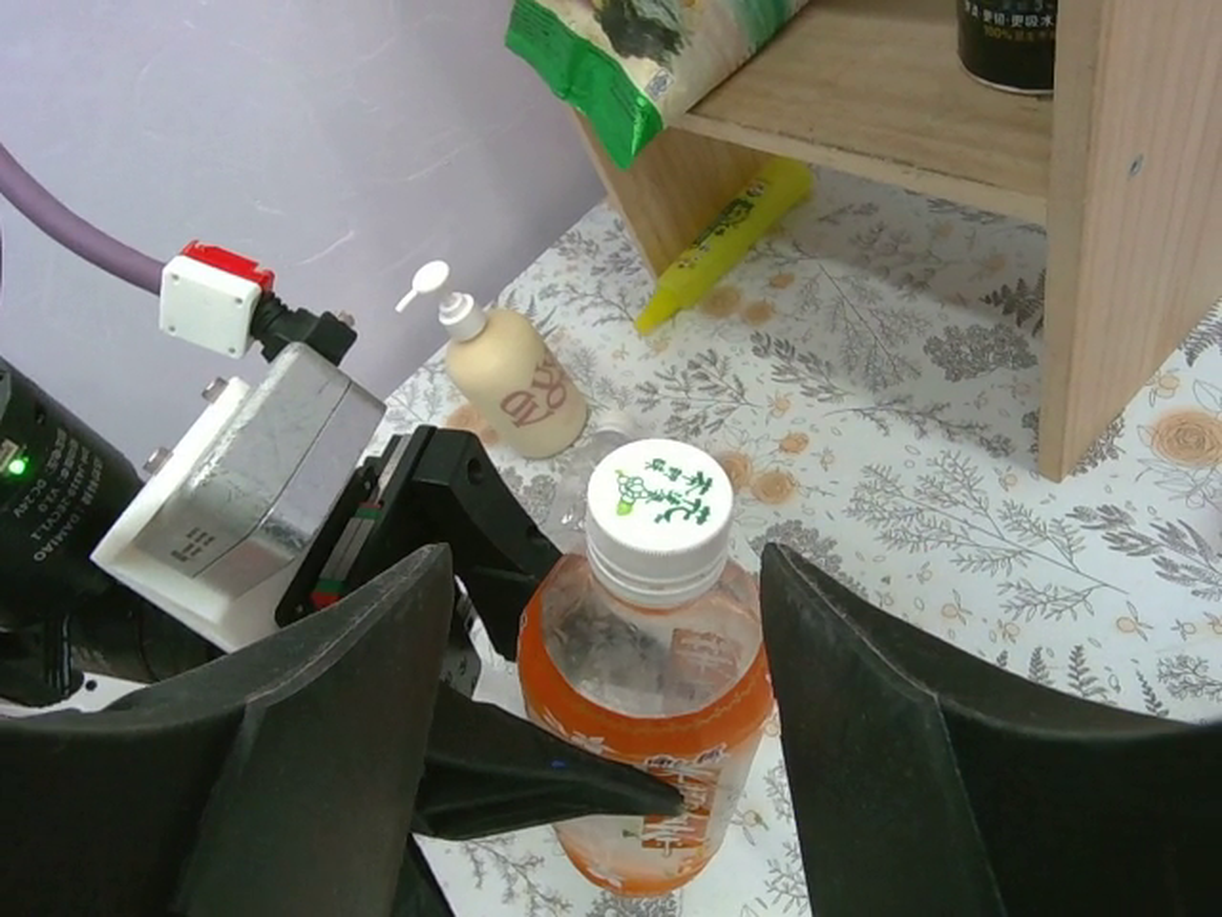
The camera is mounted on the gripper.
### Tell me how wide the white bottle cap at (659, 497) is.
2.8 centimeters

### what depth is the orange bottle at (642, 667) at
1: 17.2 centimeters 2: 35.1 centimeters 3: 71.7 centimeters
1

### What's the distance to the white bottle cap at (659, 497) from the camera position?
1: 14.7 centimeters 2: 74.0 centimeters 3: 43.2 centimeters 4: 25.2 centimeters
1

